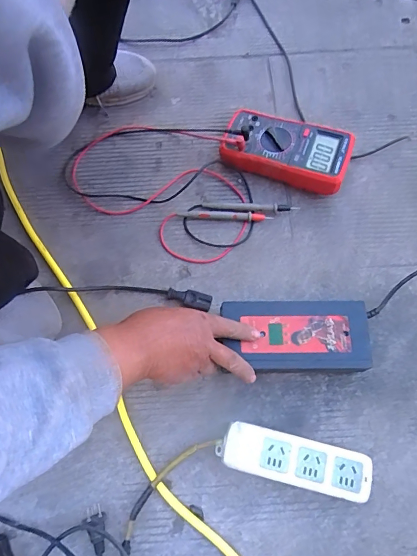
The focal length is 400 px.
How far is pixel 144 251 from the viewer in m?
0.566

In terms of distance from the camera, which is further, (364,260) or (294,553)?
(364,260)

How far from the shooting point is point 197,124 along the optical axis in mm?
633

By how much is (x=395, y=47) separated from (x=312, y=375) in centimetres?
56.0

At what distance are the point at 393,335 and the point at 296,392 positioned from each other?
0.492 ft

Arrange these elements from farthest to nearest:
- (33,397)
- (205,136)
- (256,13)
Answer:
(256,13), (205,136), (33,397)

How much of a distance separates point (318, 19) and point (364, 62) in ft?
0.371

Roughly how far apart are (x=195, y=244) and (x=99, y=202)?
0.155m

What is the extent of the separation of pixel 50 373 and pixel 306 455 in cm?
31.1

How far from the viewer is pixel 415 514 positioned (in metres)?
0.464

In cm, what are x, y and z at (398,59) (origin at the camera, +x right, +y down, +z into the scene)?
(31.3, -36.1, 66.1)

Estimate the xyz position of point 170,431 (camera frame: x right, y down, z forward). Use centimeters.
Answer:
(-4.6, 18.8, 49.2)

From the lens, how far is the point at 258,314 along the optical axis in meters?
0.482

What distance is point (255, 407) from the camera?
0.501 meters

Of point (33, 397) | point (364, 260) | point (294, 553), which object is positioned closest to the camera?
point (33, 397)

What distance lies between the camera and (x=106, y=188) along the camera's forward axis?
1.957 feet

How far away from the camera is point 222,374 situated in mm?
515

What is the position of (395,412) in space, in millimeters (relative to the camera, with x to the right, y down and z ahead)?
(234, 169, 501)

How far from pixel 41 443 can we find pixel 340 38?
2.413 ft

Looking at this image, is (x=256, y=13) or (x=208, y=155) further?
(x=256, y=13)

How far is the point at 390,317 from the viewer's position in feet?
1.763

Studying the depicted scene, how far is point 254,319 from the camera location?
47.8 centimetres

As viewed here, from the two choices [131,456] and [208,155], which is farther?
[208,155]
